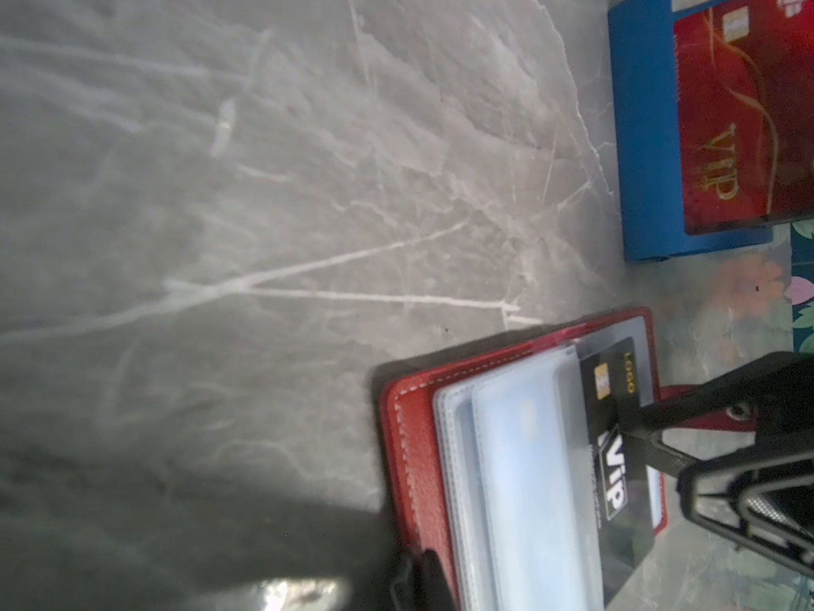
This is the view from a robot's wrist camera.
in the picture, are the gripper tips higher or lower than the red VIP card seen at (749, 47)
lower

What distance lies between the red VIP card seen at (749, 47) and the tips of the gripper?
22.4 cm

